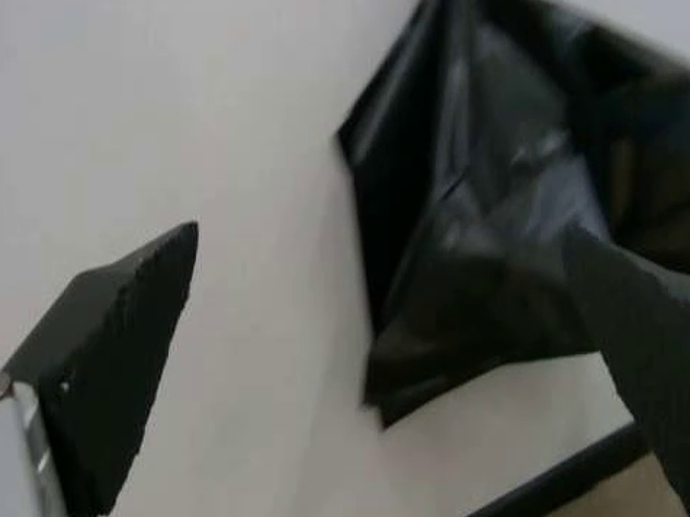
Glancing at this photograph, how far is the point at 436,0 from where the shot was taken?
449 millimetres

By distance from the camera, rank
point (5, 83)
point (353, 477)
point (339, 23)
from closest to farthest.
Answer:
point (5, 83) < point (339, 23) < point (353, 477)

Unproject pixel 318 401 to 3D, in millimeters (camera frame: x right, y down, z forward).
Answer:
(-28, 116, 513)

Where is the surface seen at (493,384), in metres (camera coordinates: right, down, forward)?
(0.186, 0.118, 0.592)

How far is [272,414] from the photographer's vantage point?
0.497 meters

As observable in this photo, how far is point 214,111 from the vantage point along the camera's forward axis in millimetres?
418

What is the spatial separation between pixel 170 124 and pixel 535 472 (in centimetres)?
57.2

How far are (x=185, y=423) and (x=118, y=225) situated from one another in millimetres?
160

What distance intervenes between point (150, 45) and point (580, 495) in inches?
27.47

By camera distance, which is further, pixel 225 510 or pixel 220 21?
pixel 225 510

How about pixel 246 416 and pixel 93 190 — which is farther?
pixel 246 416

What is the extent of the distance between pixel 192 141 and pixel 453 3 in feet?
0.860

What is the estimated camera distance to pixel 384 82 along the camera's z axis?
44.7 cm

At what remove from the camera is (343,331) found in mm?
507

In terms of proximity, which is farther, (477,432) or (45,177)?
(477,432)

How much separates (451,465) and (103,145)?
477mm

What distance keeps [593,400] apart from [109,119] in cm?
65.8

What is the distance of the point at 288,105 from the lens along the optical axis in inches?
17.34

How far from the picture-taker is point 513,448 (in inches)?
24.72

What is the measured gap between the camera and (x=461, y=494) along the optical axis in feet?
2.008

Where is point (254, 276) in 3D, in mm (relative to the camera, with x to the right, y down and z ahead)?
(-88, 13, 461)

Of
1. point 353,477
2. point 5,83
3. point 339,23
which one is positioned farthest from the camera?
point 353,477

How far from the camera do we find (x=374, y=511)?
0.569 meters
